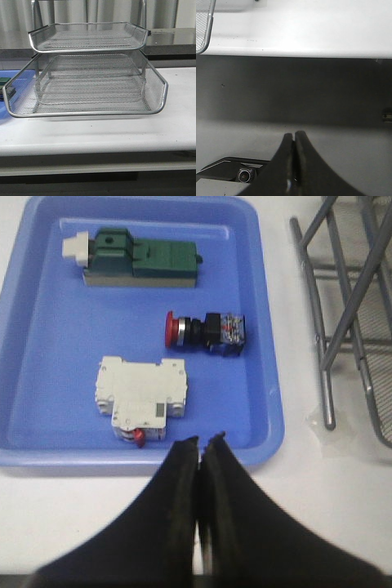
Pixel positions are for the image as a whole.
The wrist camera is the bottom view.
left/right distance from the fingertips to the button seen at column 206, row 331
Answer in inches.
right by 0.5in
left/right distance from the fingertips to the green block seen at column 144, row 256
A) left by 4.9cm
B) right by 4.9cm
A) left by 4.9cm
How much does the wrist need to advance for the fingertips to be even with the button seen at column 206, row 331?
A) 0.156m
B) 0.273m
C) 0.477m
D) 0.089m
B) 0.273m
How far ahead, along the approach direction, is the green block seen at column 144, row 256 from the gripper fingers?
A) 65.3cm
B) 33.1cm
B) 33.1cm
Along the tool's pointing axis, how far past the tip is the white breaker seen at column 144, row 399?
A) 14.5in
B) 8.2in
B) 8.2in
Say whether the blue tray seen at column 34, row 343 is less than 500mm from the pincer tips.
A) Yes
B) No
A) Yes
